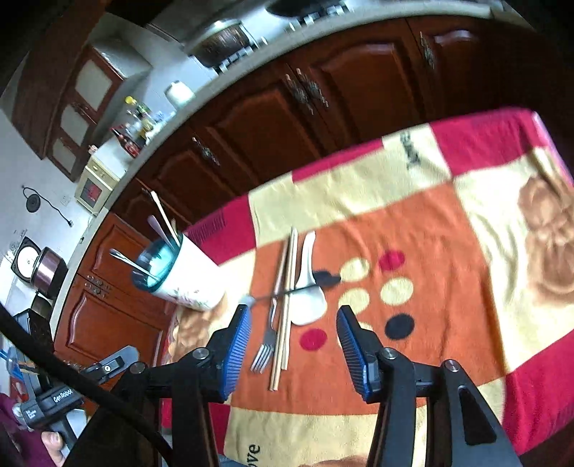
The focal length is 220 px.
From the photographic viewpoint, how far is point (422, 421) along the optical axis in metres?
0.137

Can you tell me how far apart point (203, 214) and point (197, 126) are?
465 mm

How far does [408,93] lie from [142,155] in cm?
101.3

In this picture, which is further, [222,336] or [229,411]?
[229,411]

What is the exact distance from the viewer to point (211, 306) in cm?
37.7

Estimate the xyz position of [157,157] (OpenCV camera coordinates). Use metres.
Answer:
(-0.542, -0.403, 0.729)

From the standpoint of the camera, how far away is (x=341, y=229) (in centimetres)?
31.6

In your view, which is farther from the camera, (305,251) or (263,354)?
(305,251)

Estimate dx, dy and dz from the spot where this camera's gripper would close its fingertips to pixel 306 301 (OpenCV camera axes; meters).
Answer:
(0.020, 0.023, 0.152)

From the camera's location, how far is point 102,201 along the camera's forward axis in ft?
3.630

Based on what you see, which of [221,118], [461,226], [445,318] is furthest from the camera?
[221,118]

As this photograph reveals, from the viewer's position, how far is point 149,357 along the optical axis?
1.001 m

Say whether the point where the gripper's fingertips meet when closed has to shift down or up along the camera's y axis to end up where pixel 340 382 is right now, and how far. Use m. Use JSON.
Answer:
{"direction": "down", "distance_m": 0.100}

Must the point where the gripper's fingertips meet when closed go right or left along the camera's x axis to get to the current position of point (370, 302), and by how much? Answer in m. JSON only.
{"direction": "right", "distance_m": 0.092}

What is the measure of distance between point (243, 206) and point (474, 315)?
0.402 metres

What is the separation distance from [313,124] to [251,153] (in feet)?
0.820

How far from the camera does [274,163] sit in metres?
0.776

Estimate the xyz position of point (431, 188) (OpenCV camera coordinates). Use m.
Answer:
(0.200, -0.094, 0.255)

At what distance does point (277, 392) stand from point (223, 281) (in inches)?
8.86

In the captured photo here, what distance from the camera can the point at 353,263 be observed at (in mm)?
278

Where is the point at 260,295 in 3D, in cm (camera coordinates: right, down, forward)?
(-4.5, 6.1, 33.5)

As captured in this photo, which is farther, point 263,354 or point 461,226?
point 263,354

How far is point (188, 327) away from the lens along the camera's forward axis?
0.391 metres

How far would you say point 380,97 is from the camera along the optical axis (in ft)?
1.711

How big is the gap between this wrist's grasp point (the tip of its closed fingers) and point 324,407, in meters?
0.150

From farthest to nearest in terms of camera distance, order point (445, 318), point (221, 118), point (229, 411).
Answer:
point (221, 118) > point (229, 411) > point (445, 318)

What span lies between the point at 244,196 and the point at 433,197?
327mm
